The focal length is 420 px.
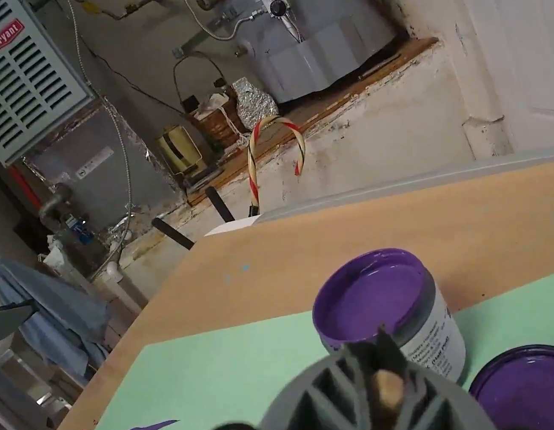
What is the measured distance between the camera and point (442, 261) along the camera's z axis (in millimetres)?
313

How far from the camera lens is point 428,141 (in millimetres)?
1650

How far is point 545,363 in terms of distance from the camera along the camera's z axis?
0.635 feet

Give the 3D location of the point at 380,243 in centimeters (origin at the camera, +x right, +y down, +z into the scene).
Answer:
(9.4, 2.6, 38.1)

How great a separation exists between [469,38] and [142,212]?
1374 millimetres

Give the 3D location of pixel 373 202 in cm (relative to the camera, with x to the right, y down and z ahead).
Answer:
(10.3, -1.6, 44.7)

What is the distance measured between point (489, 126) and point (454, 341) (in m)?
1.587

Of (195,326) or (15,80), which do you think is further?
(15,80)

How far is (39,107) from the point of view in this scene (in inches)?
51.70

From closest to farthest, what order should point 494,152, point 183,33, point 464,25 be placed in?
point 464,25 → point 494,152 → point 183,33

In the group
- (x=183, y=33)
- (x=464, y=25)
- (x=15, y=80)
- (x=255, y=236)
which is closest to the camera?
(x=255, y=236)

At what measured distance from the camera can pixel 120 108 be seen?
167.5 cm

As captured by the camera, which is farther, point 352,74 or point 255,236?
point 352,74

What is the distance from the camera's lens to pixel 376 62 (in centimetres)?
166.1

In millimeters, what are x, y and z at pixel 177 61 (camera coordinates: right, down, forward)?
(-483, -730, 2065)

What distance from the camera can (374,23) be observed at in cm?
159.4

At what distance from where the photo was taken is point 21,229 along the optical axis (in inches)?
67.09

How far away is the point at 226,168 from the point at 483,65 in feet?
3.409

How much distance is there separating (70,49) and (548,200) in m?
1.516

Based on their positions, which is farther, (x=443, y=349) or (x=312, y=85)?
(x=312, y=85)

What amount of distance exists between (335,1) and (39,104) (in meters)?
1.049

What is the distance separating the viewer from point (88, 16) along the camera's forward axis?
6.100 ft

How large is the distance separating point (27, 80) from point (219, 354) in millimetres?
1250
